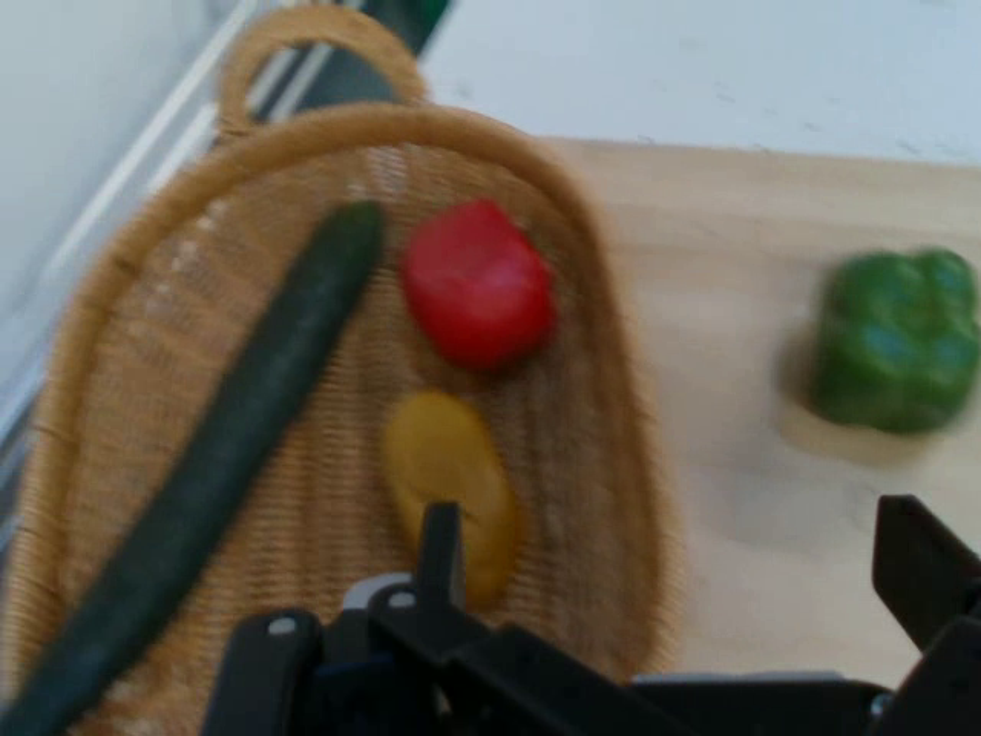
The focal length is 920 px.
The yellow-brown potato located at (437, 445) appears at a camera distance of 38.8 cm.
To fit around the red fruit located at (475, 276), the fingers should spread 6.2 cm.
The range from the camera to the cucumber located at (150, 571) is 37.5 cm.
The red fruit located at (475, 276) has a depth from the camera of 40.7 cm.
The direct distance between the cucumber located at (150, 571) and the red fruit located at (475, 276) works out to 18.1 cm.
